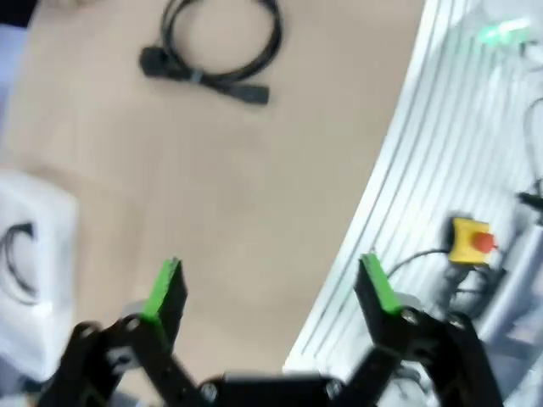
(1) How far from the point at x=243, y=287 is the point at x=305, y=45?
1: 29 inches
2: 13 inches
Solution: 2
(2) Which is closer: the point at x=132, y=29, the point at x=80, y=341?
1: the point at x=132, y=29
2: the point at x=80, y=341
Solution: 2
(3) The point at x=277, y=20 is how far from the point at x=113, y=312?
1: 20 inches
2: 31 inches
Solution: 1
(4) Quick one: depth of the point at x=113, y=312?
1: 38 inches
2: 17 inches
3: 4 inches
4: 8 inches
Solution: 2
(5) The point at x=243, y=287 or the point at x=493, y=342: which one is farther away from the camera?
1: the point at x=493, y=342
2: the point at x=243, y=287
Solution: 1
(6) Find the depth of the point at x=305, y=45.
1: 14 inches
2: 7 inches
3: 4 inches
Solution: 1
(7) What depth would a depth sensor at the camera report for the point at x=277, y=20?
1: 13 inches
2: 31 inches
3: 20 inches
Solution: 1
